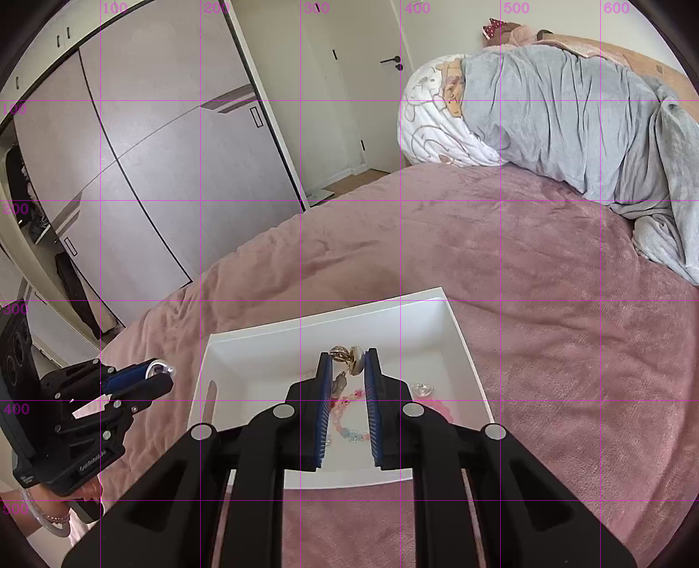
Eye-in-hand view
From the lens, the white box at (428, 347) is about 32.4 centimetres away.
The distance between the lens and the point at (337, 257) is 51.1 centimetres.
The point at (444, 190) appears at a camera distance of 60.8 centimetres.
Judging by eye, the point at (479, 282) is 39.5 centimetres from the camera.
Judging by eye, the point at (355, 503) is 21.1 centimetres from the camera.
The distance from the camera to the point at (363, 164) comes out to 243.4 centimetres.
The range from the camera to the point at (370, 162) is 238.1 centimetres.
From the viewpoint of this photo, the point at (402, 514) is 19.1 centimetres away.
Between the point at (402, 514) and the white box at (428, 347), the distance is 20.4 centimetres.
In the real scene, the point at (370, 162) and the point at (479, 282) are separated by 233.0 centimetres, point to point.
